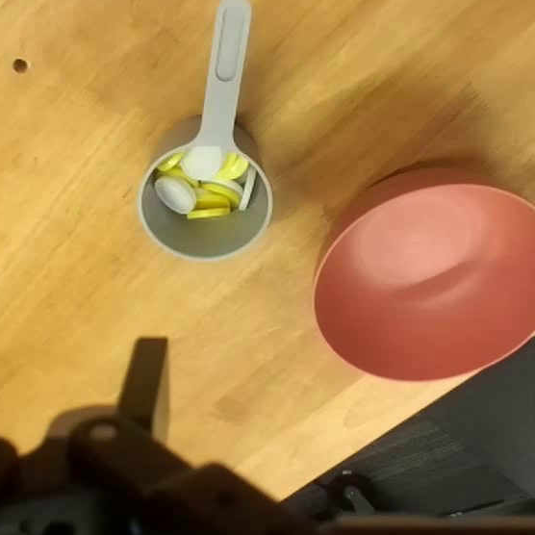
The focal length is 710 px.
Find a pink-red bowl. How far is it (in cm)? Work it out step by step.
Position in the image: (439, 265)
Edges: (393, 378), (480, 180)
Span in pixels = sqrt((480 - 393)**2 + (378 - 180)**2) = 216 px
True span ~ 15.9 cm
Depth = focal length * true span / span in pixels = 710 * 15.9 / 216 = 52.3 cm
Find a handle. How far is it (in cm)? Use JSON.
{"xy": [234, 12], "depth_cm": 38.1}
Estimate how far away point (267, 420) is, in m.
0.654
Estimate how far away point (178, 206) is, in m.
0.482
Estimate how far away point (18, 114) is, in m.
0.473
